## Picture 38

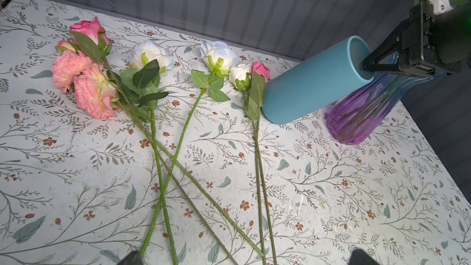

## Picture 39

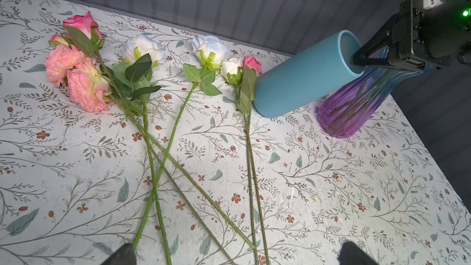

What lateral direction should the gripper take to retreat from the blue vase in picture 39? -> left
